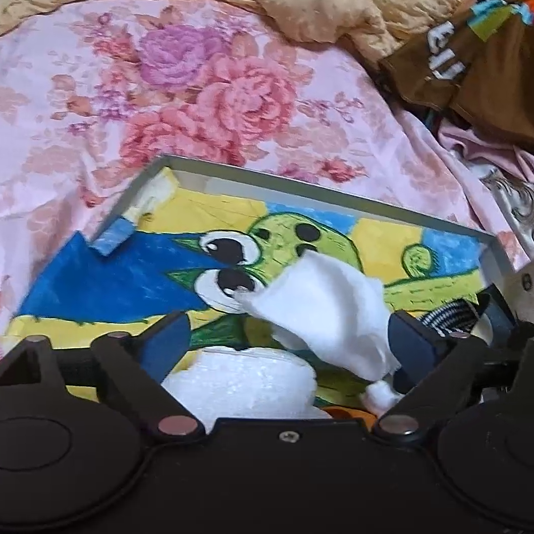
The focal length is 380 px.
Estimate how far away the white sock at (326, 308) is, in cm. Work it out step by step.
Real size ≈ 5.1 cm
Edge pixels: (309, 349), (346, 263)
Size in pixels = sqrt((346 - 309)^2 + (349 - 263)^2) = 94 px
Depth = focal length * real size / size in pixels = 380 * 5.1 / 94 = 20.6 cm
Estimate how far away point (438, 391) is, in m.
0.070
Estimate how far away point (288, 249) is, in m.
0.322
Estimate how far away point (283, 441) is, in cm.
5.7
